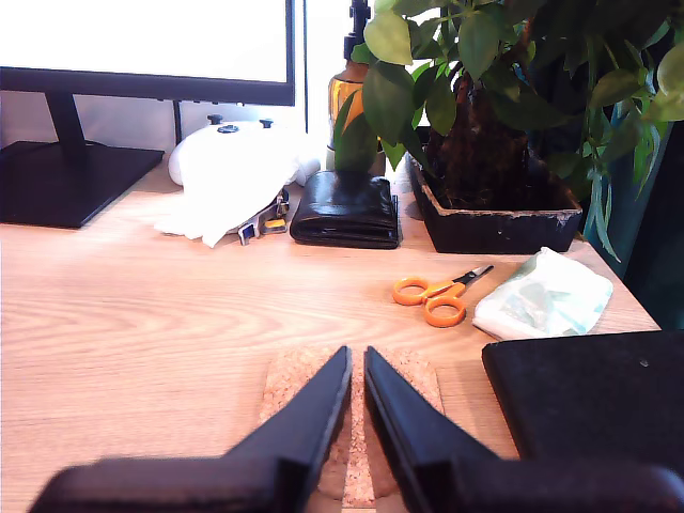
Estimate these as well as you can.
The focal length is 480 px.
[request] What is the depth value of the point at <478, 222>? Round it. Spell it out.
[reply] forty centimetres
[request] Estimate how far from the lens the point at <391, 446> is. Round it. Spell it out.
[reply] nine centimetres
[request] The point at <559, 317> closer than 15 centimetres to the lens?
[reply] no
